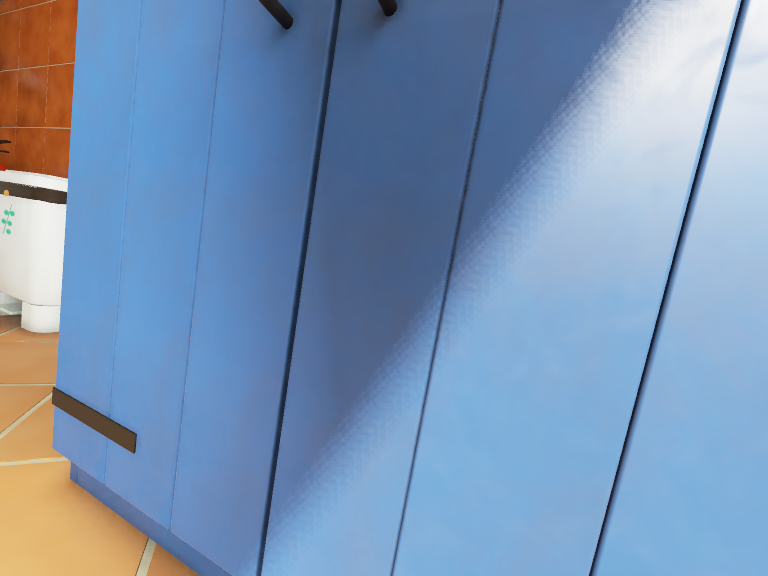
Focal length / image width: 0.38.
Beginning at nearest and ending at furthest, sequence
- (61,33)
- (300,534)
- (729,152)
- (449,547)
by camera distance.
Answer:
(729,152) → (449,547) → (300,534) → (61,33)

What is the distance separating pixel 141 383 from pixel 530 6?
0.439 meters

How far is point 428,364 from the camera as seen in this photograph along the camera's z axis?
206mm

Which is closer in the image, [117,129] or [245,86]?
[245,86]

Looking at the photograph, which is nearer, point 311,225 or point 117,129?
point 311,225

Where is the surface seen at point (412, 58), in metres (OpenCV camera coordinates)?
(0.018, -0.148, 0.202)

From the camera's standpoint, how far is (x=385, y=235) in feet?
0.701

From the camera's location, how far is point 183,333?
29.2cm

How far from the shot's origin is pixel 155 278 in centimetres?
30.4

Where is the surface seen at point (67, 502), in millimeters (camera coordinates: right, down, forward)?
(-389, 264, 386)

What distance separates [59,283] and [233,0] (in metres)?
0.992

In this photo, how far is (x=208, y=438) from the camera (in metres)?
0.285

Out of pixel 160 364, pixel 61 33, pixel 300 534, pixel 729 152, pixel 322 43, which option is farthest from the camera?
pixel 61 33

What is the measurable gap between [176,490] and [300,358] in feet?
0.674

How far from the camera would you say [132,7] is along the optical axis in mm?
302

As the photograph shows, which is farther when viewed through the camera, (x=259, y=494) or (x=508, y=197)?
(x=259, y=494)

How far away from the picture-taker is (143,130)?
11.93 inches

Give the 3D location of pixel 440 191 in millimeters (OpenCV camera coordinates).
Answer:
(36, -61, 199)

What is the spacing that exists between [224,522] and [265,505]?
5.4 cm

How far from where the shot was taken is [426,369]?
0.207 metres

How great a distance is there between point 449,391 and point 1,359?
1007 millimetres

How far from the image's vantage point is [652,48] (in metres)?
0.157

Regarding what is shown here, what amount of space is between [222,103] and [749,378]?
384mm
